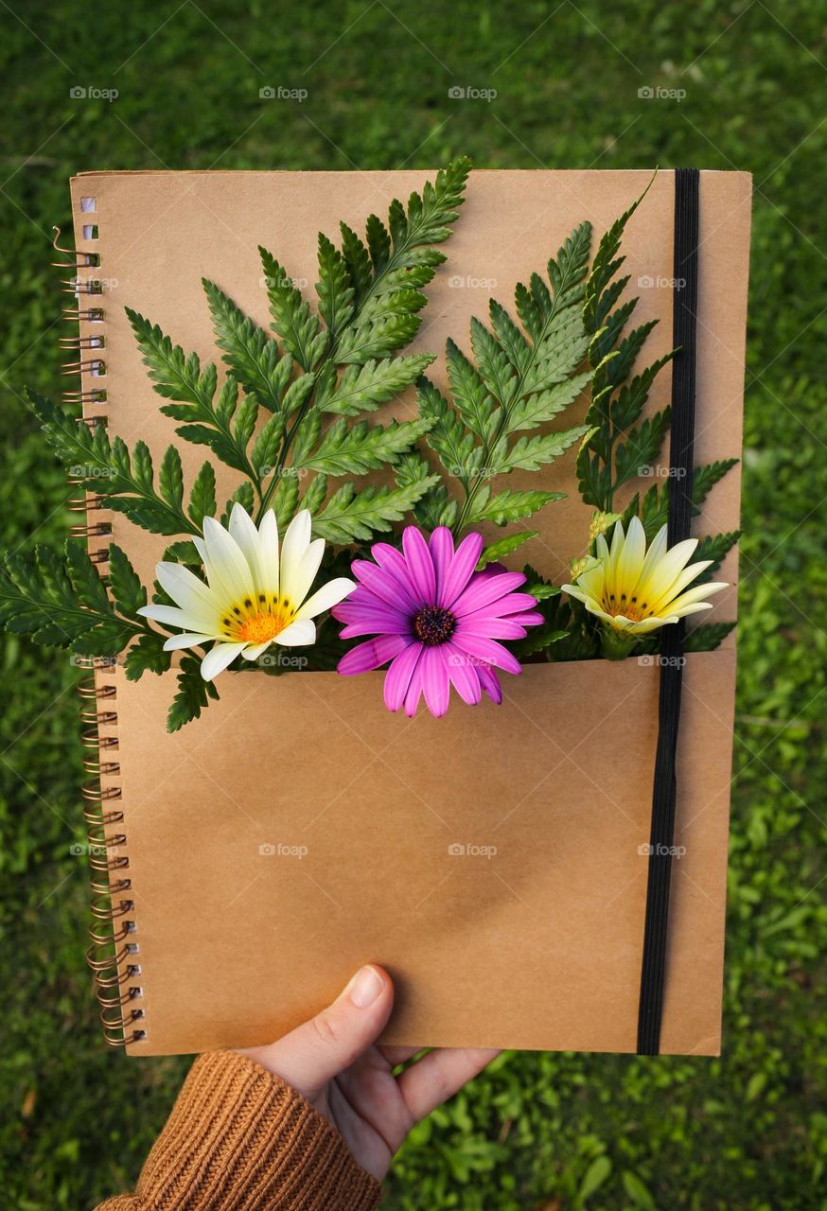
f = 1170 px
Planning a pinch grasp: is the pink daisy flower seen at x=433, y=621 narrower than the 4 centimetres finger gap?
Answer:
no
What gripper opening do I need for the spiral metal binding seen at x=100, y=700? Answer in cm.
Answer:
approx. 1.1 centimetres
Grasp planning: width of the brown paper notebook cover seen at x=423, y=795? Answer in cm.
Answer:
approx. 20.6 centimetres
Quick question, how long is the black elastic band seen at x=674, y=635? Answer in cm.
Answer:
approx. 29.3 centimetres
